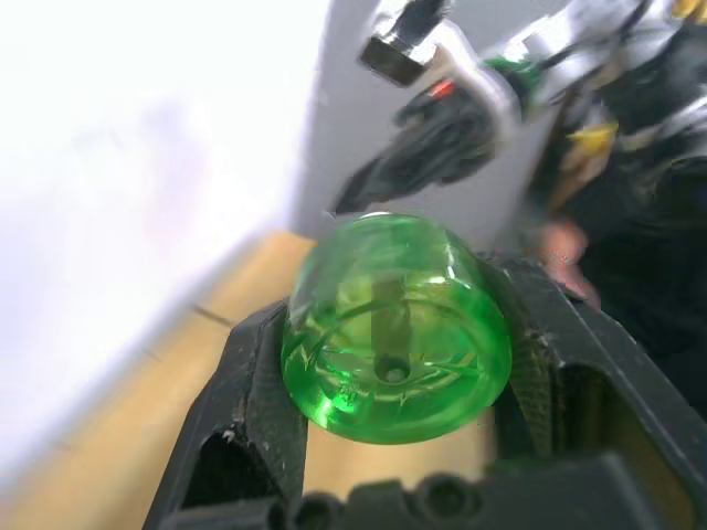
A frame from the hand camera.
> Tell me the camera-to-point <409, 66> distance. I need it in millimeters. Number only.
256
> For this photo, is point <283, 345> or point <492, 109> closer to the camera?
point <283, 345>
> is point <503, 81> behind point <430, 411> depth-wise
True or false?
True.
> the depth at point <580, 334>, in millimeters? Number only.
64
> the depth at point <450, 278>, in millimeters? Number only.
74
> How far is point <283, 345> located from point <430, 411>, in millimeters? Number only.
31
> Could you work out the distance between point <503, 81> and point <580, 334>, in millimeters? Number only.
240
